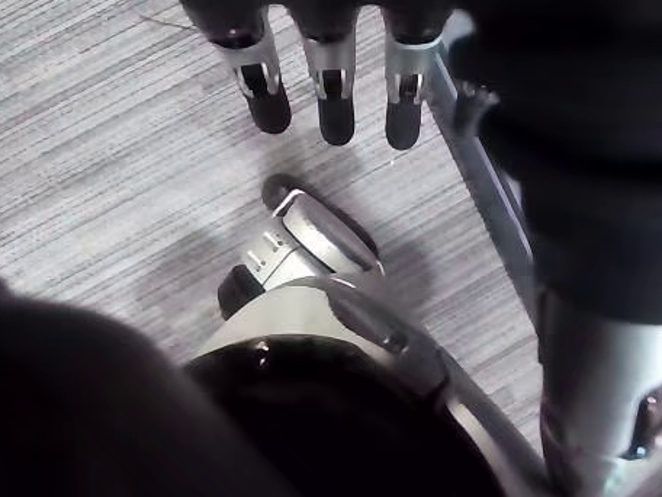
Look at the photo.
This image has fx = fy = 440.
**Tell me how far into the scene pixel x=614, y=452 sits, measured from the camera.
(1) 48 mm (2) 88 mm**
(2) 88 mm

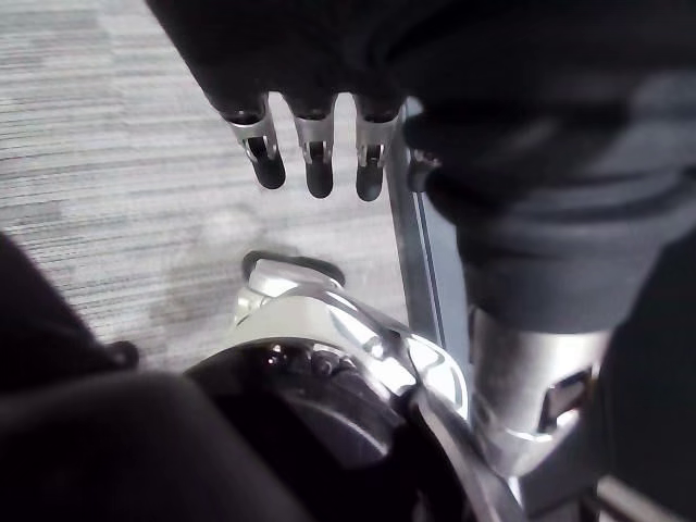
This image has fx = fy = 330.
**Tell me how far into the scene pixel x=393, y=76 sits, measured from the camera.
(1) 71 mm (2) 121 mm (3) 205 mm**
(1) 71 mm

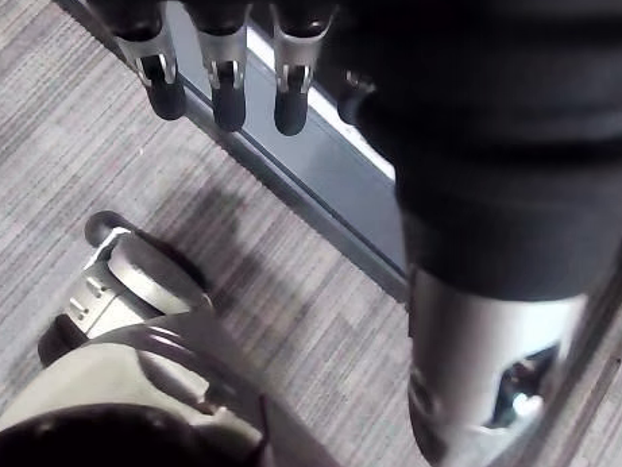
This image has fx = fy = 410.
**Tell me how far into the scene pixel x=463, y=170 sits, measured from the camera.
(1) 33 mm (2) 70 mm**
(2) 70 mm

